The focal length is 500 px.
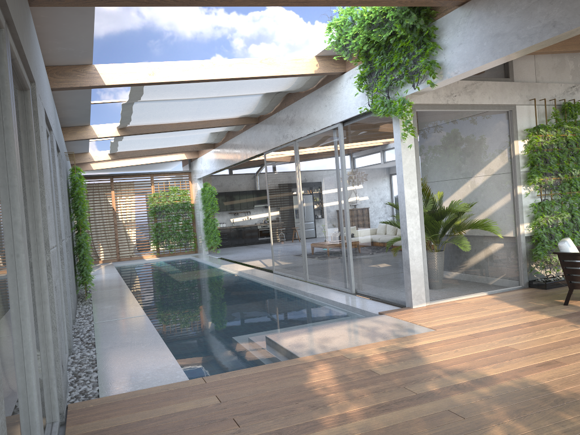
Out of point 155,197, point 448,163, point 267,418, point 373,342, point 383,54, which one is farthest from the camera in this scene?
point 155,197

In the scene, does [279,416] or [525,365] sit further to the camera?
[525,365]

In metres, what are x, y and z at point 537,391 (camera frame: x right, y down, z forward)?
(1.74, 1.23, 3.53)

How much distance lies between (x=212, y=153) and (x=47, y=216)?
40.0 ft

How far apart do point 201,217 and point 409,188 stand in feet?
41.4

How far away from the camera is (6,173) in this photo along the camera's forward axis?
2.39 meters

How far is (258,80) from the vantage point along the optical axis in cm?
794

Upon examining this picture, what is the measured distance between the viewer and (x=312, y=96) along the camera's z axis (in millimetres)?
8762

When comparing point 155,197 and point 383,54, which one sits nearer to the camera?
point 383,54

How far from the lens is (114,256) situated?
1828 cm

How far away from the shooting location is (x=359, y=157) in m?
7.65

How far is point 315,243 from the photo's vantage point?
9.18m

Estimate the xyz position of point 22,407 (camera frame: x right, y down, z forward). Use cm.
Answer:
(-121, 86, 227)

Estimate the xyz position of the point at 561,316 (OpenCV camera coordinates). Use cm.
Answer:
(298, 109, 551)

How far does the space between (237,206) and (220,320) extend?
1413 centimetres

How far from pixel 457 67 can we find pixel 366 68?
5.31 ft

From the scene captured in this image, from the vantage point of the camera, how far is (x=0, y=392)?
4.59ft

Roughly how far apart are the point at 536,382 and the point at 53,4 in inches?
181

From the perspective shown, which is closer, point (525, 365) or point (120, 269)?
point (525, 365)

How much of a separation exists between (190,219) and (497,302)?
1397 cm

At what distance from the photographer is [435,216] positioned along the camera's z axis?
6.73m

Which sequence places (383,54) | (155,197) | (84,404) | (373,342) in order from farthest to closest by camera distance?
(155,197), (383,54), (373,342), (84,404)

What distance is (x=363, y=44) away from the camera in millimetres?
6307
